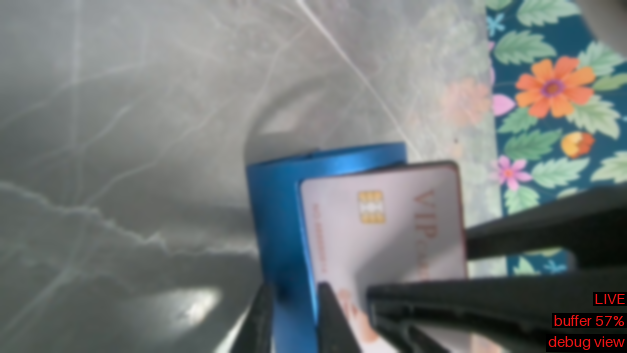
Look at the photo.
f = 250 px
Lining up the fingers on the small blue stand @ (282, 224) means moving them 0 in to the left and 1 in up.
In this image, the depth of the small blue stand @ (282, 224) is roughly 4 in.
